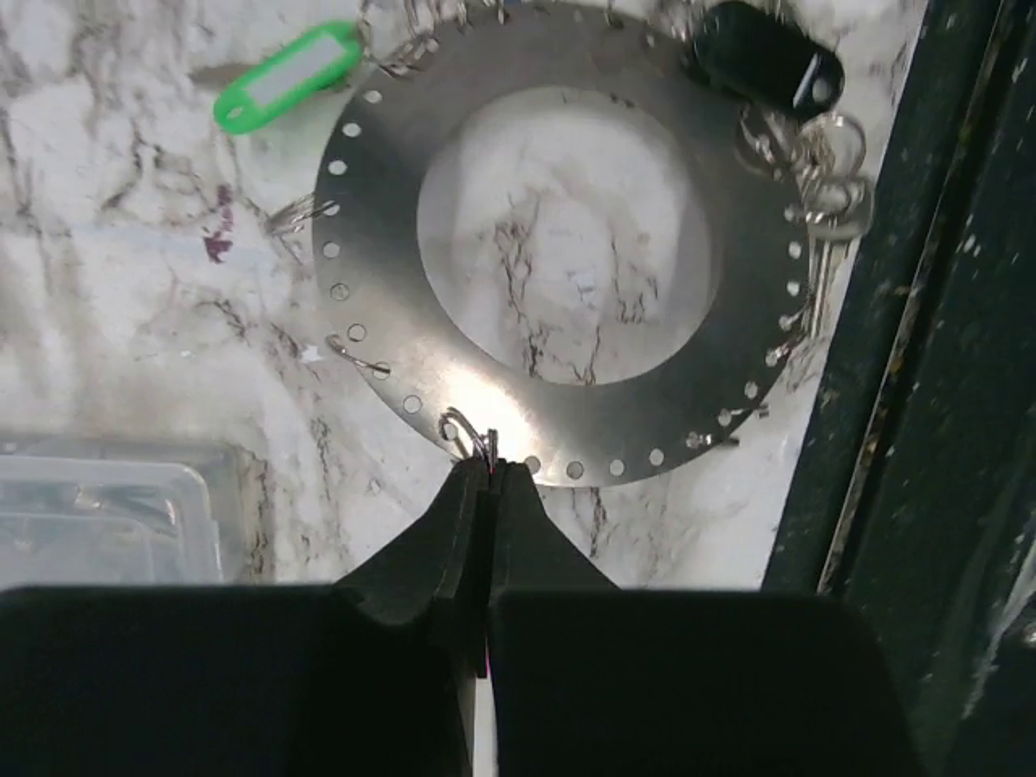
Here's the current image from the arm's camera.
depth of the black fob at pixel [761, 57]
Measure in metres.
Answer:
0.182m.
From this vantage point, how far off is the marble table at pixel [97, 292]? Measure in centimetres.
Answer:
21.3cm.
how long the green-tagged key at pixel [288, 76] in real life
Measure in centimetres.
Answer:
4.9cm.
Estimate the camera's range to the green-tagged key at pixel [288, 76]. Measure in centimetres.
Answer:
18.1cm.
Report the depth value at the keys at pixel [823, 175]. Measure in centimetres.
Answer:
20.0cm.
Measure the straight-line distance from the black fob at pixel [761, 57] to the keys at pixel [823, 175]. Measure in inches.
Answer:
1.7in.
